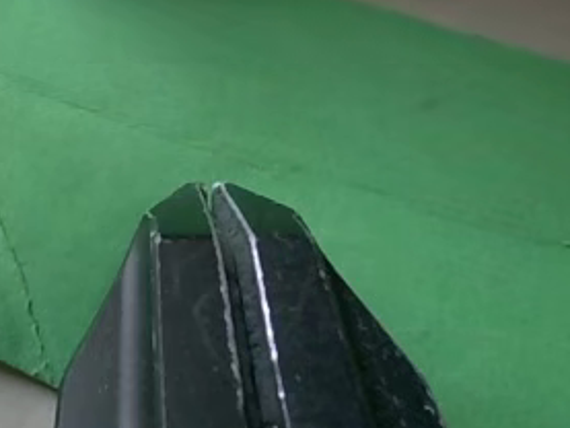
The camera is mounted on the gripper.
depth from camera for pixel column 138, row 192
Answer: 10.1 cm
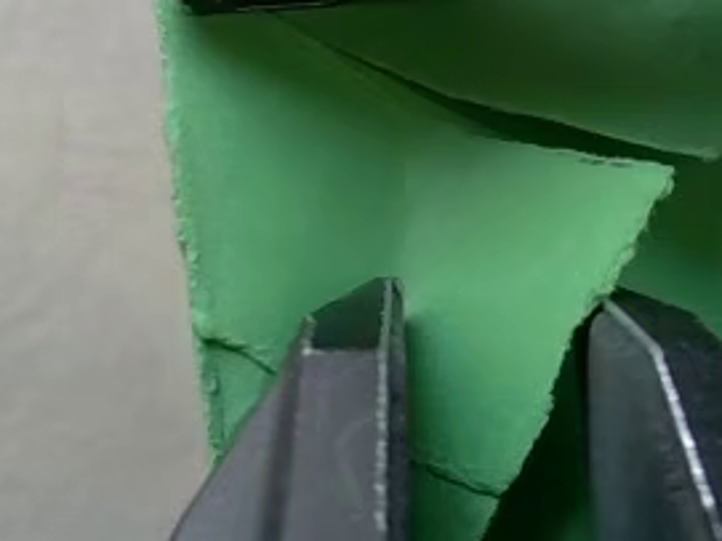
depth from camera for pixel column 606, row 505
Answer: 8.3 cm
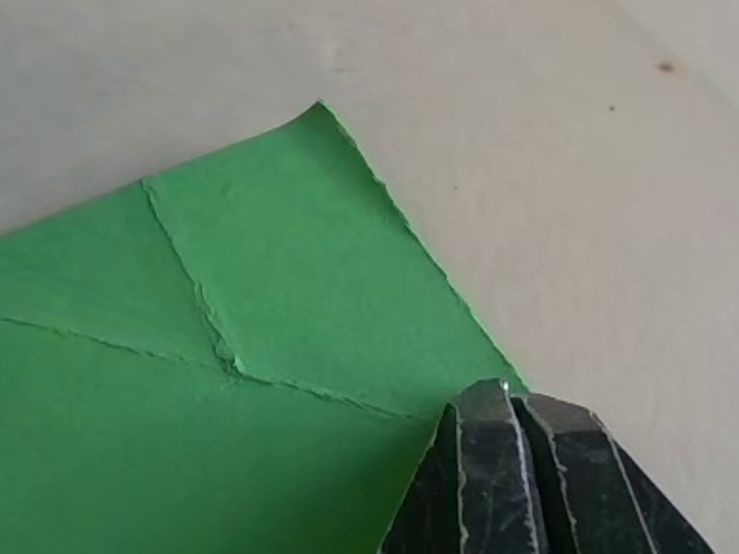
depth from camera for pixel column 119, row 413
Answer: 10.4 cm
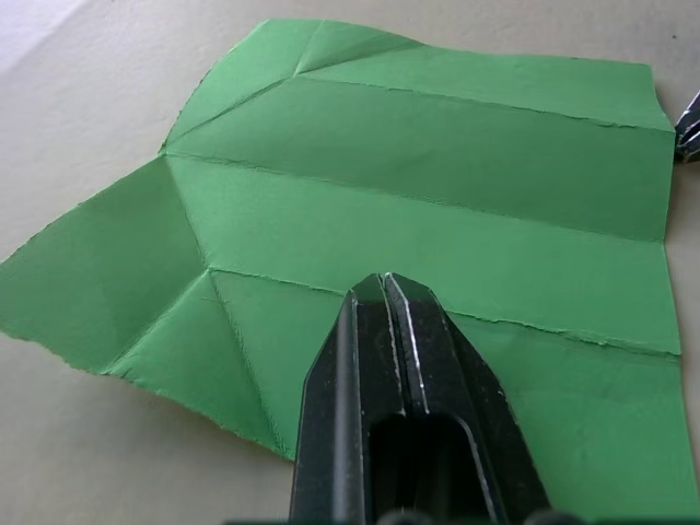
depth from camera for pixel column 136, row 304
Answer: 9.8 cm
